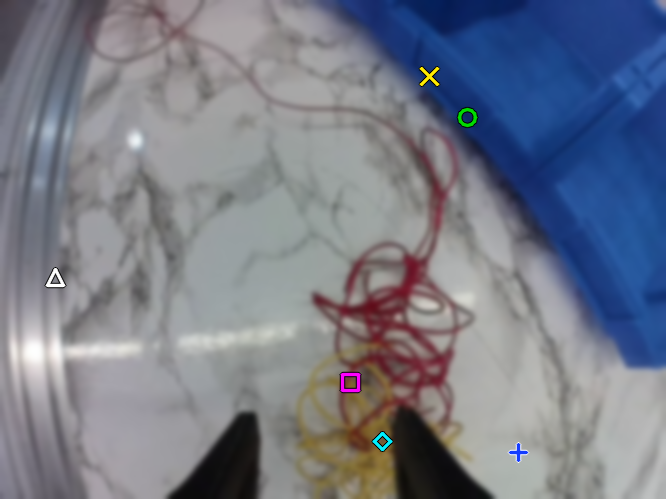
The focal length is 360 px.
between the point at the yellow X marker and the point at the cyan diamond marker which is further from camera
point at the yellow X marker
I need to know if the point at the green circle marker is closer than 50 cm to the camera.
yep
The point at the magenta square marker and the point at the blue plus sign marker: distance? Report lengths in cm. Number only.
12.6
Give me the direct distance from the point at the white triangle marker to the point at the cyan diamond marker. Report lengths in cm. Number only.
23.9
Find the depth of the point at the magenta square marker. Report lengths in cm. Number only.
19.2
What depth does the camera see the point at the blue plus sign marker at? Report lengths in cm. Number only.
18.3
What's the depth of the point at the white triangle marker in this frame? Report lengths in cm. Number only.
20.1
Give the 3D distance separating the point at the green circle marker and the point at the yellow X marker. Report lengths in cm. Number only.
3.9
